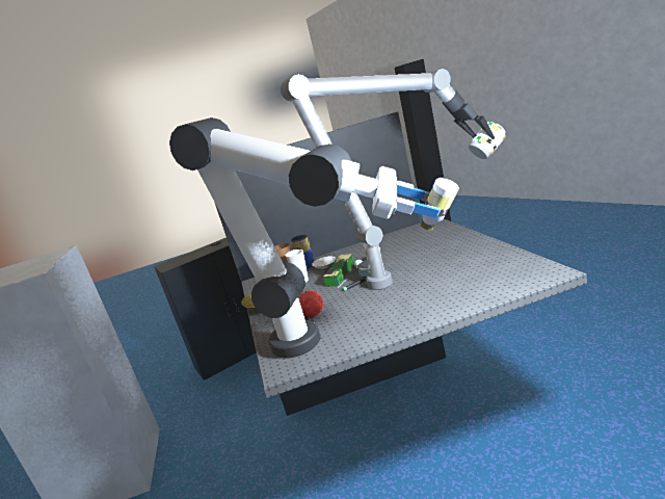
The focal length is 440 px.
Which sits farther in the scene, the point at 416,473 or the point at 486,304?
the point at 416,473

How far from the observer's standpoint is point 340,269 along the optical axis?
1.533 metres

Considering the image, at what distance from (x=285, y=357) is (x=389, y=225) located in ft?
3.719

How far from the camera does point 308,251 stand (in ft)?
5.633

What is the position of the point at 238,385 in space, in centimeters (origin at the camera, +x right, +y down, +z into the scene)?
(-56.4, 81.3, 262.7)

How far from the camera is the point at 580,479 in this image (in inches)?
63.52

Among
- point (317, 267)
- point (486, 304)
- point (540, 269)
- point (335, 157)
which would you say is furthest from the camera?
point (317, 267)

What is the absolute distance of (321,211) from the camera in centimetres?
203.3

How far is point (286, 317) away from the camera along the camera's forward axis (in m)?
1.142

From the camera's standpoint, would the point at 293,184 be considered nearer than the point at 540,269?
Yes

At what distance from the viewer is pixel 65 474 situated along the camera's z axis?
1.856m

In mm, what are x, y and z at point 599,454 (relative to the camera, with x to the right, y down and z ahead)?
(960, 743, 1691)

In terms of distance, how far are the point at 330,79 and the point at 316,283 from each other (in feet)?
2.253

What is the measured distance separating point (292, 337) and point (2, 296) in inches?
48.73

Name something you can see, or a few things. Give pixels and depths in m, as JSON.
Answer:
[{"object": "box", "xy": [339, 270], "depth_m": 1.526}, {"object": "bottle", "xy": [440, 201], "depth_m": 0.927}, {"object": "jar", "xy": [485, 141], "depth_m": 1.472}, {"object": "can", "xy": [304, 245], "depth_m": 1.705}]

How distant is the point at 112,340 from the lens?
6.911ft

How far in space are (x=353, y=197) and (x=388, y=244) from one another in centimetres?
50.0

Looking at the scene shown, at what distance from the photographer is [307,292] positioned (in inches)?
52.18
